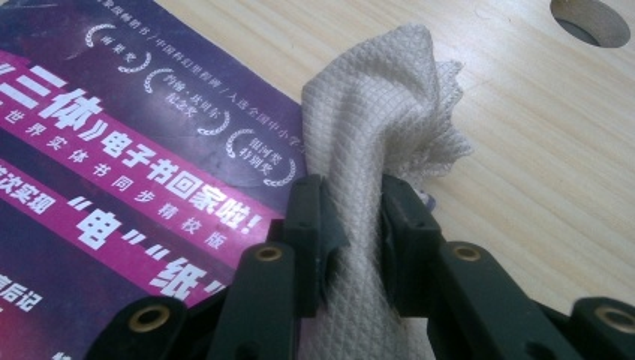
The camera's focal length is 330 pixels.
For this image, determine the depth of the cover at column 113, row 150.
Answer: 11.4 cm
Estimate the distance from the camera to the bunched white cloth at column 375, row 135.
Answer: 9.3 cm
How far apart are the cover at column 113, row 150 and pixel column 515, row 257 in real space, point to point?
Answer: 15.5 cm
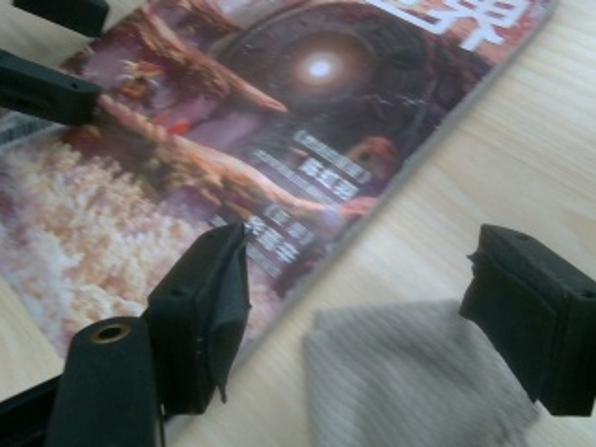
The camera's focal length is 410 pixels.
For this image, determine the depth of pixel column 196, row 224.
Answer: 16.6 cm
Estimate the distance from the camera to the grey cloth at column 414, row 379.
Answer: 12.6 cm
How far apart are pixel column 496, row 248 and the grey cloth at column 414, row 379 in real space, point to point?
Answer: 5.9 cm
